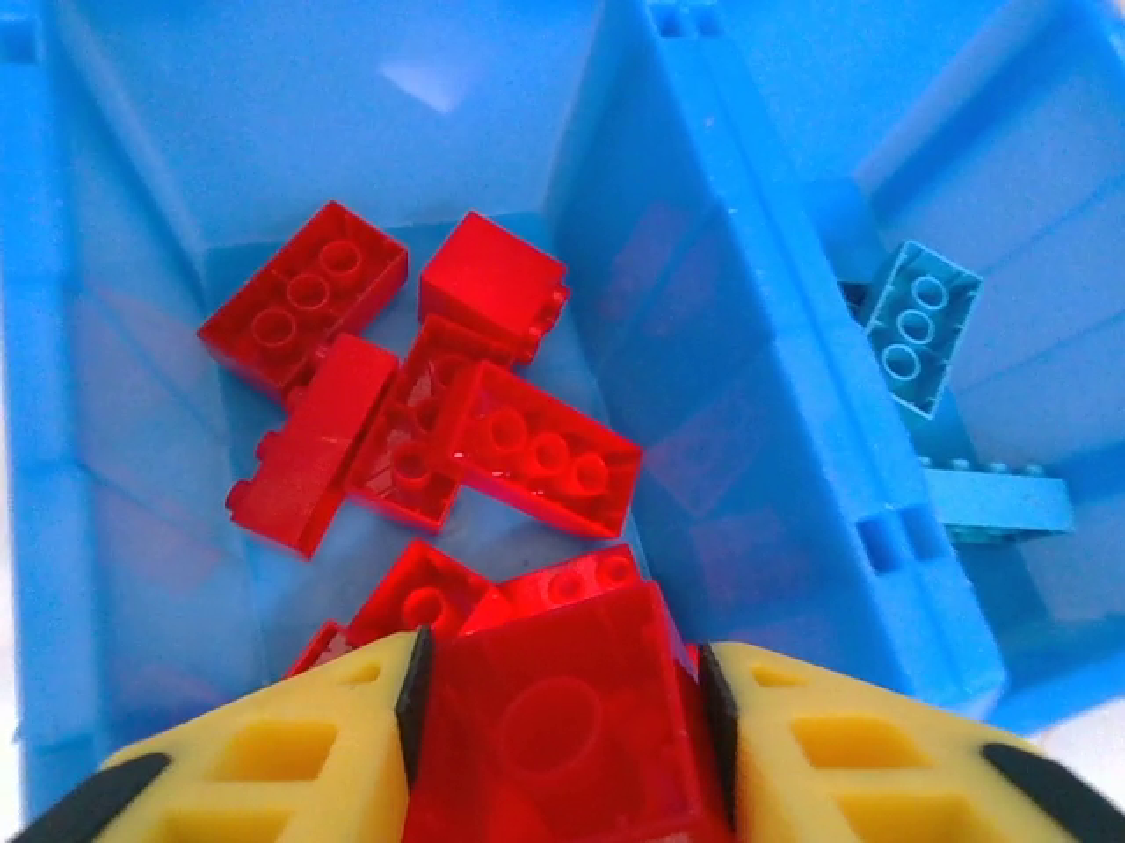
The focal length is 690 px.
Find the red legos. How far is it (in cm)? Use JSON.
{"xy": [529, 448], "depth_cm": 20.8}
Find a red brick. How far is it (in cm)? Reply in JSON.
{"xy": [559, 731], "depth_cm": 7.8}
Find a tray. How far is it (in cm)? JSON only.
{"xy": [688, 317], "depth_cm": 18.2}
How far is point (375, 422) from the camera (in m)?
0.205
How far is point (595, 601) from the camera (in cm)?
8.6
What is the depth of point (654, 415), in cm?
21.2
